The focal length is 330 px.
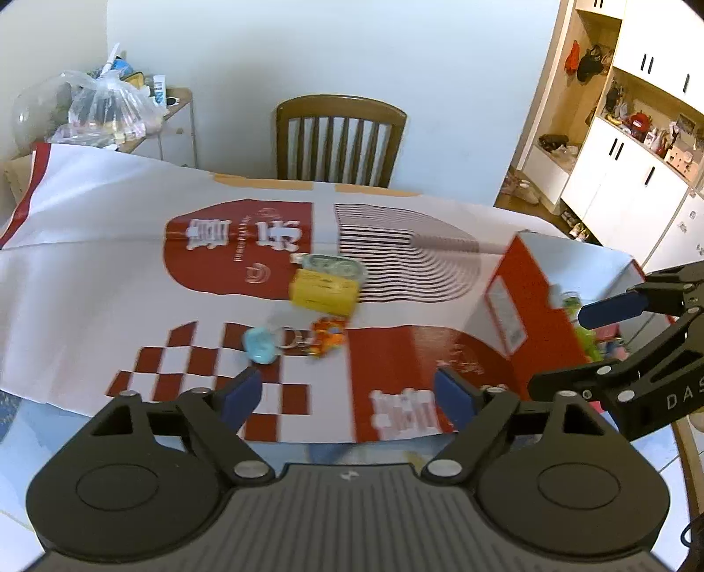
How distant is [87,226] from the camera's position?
416 mm

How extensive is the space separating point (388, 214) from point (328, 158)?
737mm

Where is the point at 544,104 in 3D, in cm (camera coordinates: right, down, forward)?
(175.5, -169.6, 220.3)

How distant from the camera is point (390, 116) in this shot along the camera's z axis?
1.026 metres

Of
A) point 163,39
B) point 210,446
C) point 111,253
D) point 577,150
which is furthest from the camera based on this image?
point 577,150

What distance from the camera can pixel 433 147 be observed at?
1.172 m

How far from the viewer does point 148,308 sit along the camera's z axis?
13.44 inches

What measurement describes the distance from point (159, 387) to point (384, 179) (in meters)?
1.129

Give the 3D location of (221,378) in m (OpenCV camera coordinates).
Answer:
(-0.123, 0.082, 0.296)

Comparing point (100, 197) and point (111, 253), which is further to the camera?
point (100, 197)

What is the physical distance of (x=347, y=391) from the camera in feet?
1.027

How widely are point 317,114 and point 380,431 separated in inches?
40.69

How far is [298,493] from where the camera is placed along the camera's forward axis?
0.171 ft

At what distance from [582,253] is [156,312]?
574 millimetres

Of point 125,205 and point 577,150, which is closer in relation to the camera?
point 125,205

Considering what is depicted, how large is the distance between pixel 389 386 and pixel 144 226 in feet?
1.341

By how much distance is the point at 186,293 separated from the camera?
1.191 feet

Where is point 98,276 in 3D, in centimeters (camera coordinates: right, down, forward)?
(-34.3, -2.3, 35.8)

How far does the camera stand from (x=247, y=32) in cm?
78.7

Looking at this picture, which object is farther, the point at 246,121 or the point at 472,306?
the point at 246,121

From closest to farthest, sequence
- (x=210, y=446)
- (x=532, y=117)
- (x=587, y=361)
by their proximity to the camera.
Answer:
(x=210, y=446)
(x=587, y=361)
(x=532, y=117)

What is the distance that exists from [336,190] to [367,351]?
0.334 metres

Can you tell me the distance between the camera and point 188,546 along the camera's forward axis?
0.036 metres
